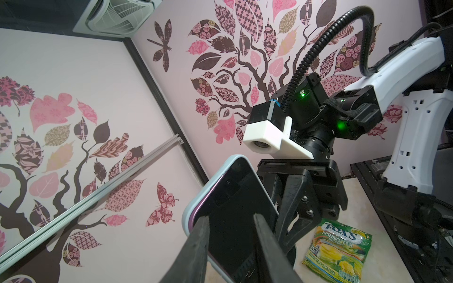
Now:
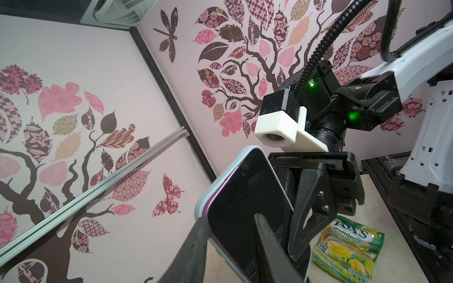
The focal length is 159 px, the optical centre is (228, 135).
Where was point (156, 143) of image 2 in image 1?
[150, 151]
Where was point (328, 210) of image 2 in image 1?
[312, 214]
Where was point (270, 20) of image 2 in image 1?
[260, 32]
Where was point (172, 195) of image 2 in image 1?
[166, 203]
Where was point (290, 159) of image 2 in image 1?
[278, 165]
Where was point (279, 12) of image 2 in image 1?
[268, 25]
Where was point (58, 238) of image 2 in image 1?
[47, 252]
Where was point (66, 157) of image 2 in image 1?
[58, 168]
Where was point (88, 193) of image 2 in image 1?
[80, 204]
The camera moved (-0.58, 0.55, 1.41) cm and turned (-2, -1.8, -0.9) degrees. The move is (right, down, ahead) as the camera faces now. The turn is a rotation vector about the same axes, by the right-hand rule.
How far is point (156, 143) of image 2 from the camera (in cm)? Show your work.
Match in image 1: (150, 151)
Lens distortion: small
With the camera's turn undone = (150, 151) rotated by (2, 1.8, 0.9) degrees = (156, 144)
Parallax in y = 144 - 143 = 1 px, too small to triangulate
Depth by eye ≈ 75.8 cm
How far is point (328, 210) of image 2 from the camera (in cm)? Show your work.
Match in image 1: (312, 214)
Lens distortion: small
With the camera's turn undone = (312, 214) rotated by (2, 1.8, 0.9) degrees = (316, 210)
Parallax in x = 316 - 328 = -12 px
Pixels from centre = 316 - 228 = 88 px
Depth = (focal length × move right - pixels from centre × move ahead) / parallax = (159 × (-0.58) - 88 × 1.41) / (-12) = (-92.22 - 124.08) / (-12) = -216.3 / (-12) = 18.0 cm
